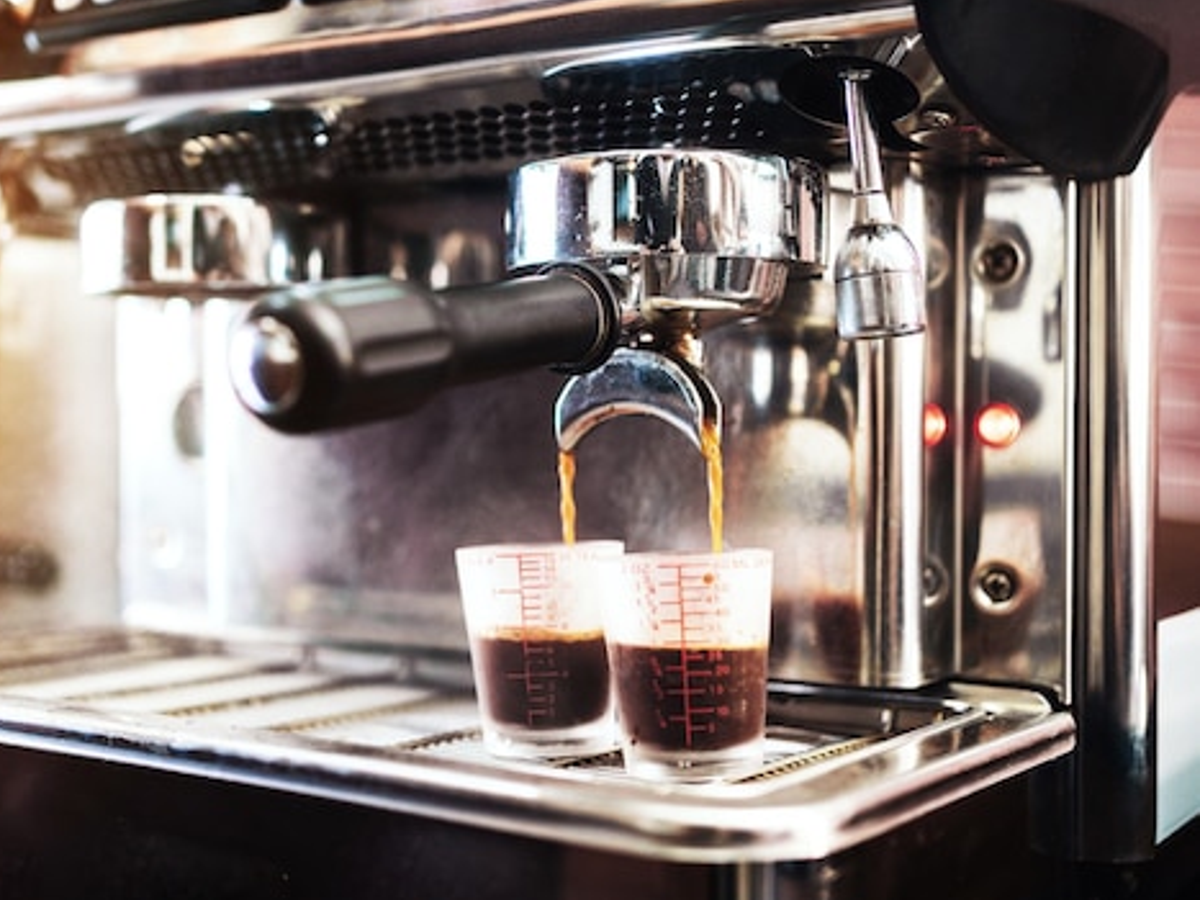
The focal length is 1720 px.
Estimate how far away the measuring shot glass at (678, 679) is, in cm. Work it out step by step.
Opposite edges: (688, 554), (688, 781)
Real size ≈ 8.4 cm
Apparent size = 781 - 554 = 227 px
Distance = focal length · real size / apparent size = 1720 · 8.4 / 227 = 63.6 cm
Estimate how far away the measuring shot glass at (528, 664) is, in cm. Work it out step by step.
Opposite edges: (539, 543), (538, 761)
Real size ≈ 8.9 cm
Apparent size = √((539 - 538)² + (761 - 543)²) = 218 px
Distance = focal length · real size / apparent size = 1720 · 8.9 / 218 = 70.2 cm
